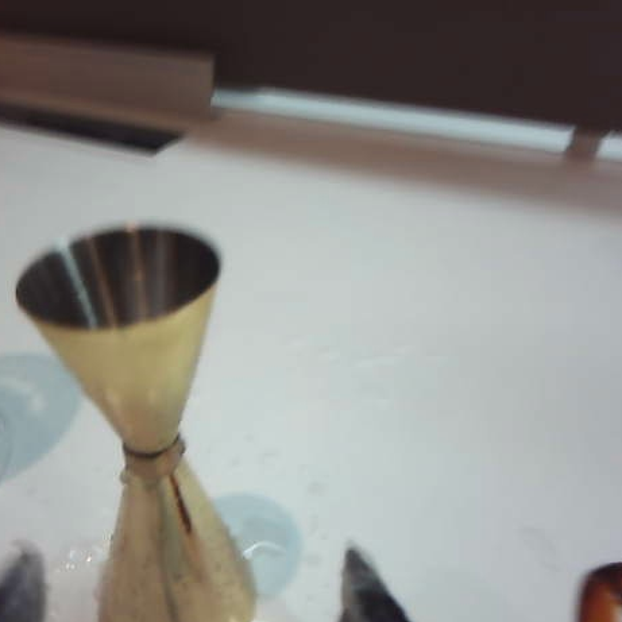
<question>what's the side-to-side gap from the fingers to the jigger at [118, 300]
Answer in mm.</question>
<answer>left: 23</answer>
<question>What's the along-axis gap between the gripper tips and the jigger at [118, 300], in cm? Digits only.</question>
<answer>6.1</answer>
